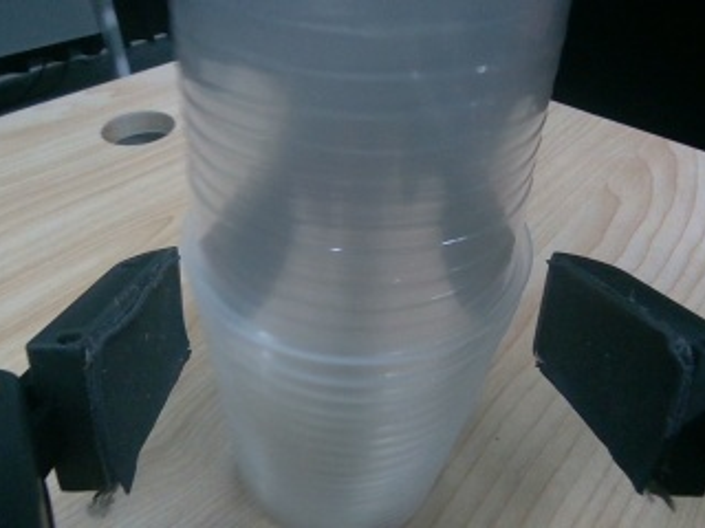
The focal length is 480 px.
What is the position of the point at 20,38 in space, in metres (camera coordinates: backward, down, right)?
(-1.290, -0.646, -0.948)

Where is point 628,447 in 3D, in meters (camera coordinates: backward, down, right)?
(-0.079, 0.029, 0.044)

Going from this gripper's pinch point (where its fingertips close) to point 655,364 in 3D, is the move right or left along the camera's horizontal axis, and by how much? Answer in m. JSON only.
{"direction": "right", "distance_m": 0.044}

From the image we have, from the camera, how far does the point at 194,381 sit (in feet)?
0.595

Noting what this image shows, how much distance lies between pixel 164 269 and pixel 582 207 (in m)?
0.257

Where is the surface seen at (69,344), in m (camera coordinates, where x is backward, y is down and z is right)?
(-0.063, 0.011, -0.039)

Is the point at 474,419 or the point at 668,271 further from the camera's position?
the point at 668,271

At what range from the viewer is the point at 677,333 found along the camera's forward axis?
0.073 m

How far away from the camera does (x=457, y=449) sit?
169 millimetres

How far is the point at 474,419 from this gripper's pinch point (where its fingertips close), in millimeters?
92

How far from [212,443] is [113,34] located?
1605 millimetres

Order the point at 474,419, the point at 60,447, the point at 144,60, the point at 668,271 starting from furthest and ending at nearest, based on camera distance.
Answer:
the point at 144,60 > the point at 668,271 > the point at 474,419 > the point at 60,447

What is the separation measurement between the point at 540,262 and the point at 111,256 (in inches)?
8.37

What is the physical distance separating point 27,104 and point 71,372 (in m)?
1.923

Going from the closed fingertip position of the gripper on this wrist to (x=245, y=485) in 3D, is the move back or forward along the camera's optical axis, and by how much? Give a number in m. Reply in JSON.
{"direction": "forward", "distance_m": 0.037}

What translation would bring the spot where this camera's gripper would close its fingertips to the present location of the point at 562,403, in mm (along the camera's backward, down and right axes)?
(-72, 45, 78)

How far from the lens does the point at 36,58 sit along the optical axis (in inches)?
66.79

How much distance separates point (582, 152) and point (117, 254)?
0.964 feet

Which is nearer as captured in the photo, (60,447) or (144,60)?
(60,447)

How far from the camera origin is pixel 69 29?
1.368 meters

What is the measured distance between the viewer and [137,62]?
6.004ft

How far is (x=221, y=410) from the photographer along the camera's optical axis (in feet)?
0.569

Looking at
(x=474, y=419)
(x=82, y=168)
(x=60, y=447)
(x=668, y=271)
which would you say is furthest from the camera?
(x=82, y=168)

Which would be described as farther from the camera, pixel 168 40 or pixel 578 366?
pixel 168 40

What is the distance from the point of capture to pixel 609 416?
0.083 m

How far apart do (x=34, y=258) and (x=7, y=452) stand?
8.37 inches

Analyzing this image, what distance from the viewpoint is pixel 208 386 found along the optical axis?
0.593 ft
